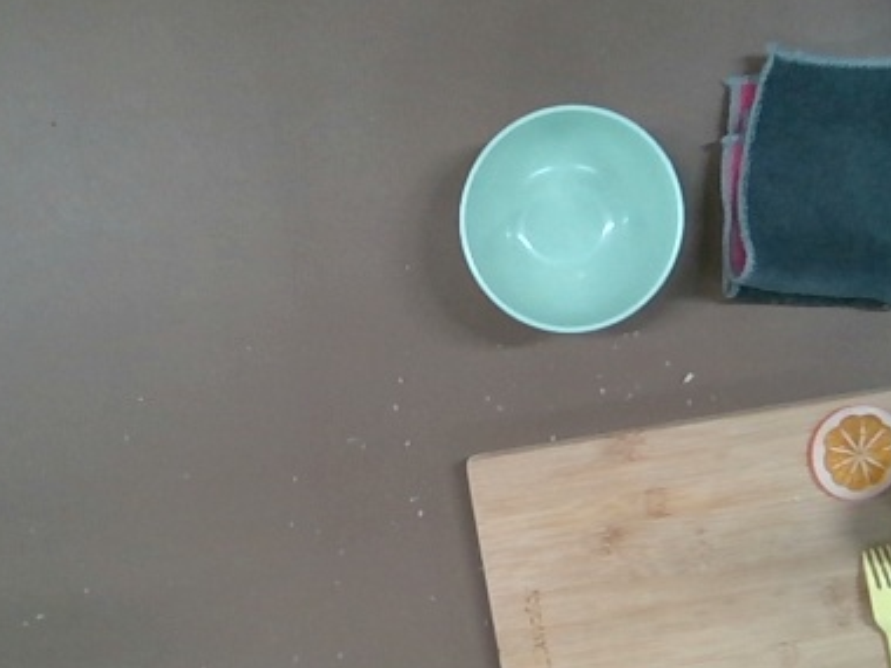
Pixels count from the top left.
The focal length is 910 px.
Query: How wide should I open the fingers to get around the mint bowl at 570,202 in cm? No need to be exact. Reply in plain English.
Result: About 12 centimetres, judging by the image.
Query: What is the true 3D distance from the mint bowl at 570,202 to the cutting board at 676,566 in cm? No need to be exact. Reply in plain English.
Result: Looks like 23 centimetres.
